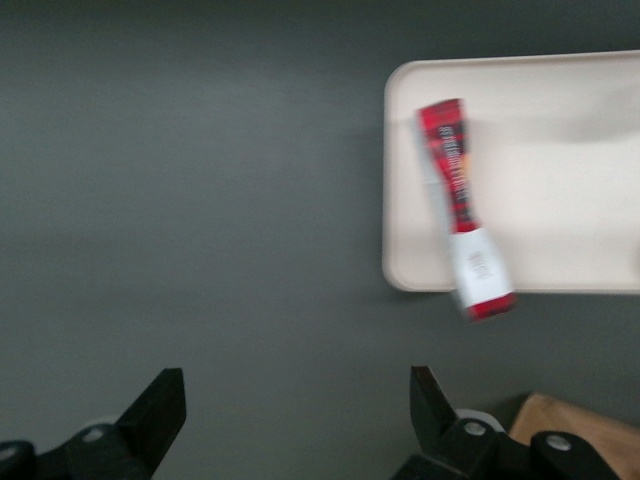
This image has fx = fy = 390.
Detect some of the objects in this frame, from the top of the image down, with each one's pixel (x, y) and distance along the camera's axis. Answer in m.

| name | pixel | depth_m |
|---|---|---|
| white tray | [553, 142] | 0.435 |
| red and white packet | [484, 290] | 0.471 |
| brown wooden block | [617, 442] | 0.463 |

